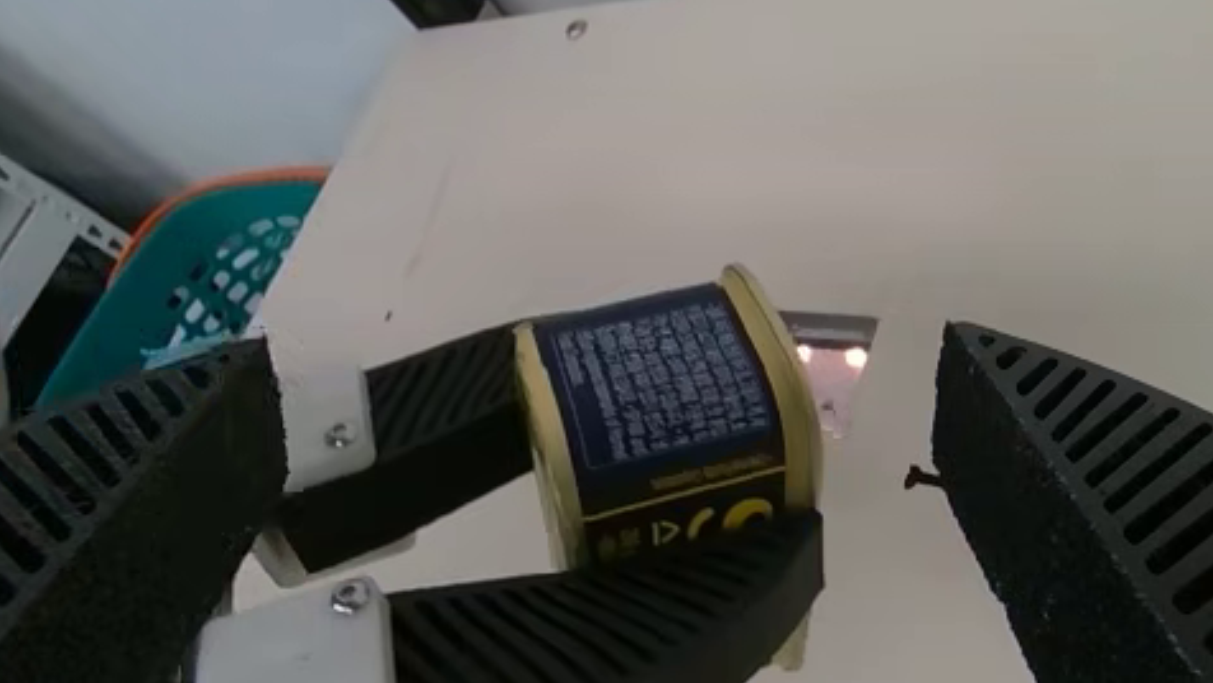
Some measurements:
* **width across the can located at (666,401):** 5.0 centimetres
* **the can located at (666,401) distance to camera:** 17.9 centimetres
